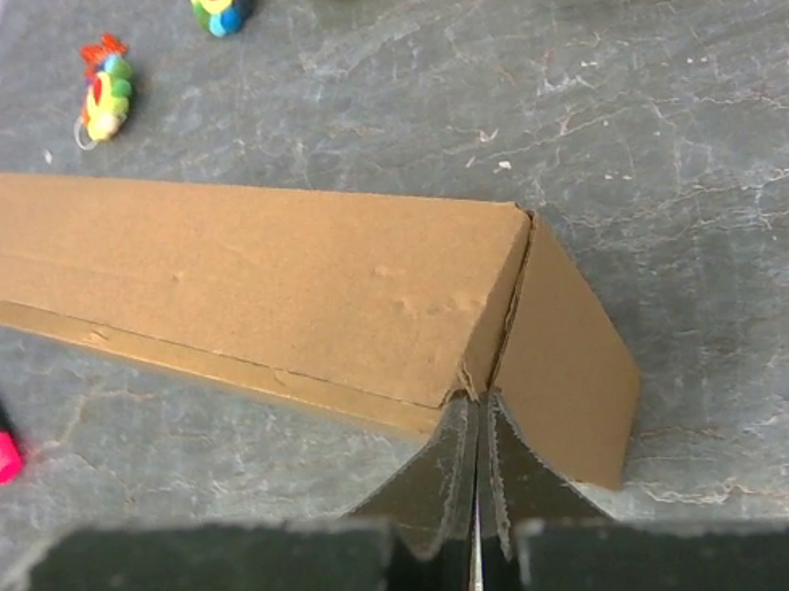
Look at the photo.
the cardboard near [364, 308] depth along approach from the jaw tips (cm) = 2.8
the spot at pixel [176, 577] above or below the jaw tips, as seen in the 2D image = below
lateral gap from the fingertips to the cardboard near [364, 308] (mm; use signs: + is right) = -30
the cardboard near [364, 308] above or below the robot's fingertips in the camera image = above
